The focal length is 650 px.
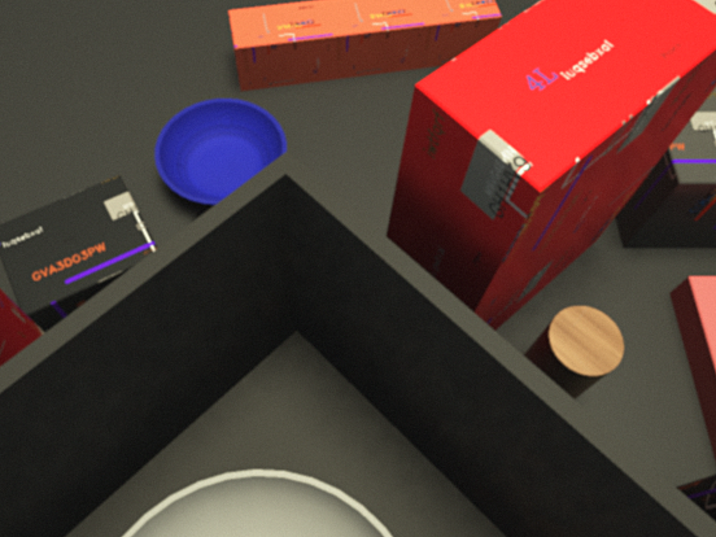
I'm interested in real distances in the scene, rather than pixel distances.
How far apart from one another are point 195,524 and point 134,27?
0.38 metres

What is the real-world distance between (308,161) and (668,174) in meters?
0.23

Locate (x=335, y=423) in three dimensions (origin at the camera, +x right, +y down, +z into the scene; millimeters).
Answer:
(-13, 89, 378)

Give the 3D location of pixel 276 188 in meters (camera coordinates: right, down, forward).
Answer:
(-0.032, -0.032, 0.257)

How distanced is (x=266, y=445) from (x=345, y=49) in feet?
0.93

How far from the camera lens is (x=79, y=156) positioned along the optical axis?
45.5 cm

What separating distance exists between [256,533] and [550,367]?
17.4 cm

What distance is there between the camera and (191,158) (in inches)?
17.85

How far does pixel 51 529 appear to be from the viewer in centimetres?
32.1

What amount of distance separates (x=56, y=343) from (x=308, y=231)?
10.8 centimetres

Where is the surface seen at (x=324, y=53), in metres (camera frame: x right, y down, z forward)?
(-0.024, -0.157, 0.473)

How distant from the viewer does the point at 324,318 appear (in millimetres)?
341

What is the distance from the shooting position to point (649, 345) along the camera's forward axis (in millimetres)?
415

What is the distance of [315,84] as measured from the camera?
1.630 ft

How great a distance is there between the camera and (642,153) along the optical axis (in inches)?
11.97

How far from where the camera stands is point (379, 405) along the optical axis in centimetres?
37.3

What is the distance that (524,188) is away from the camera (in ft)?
0.70
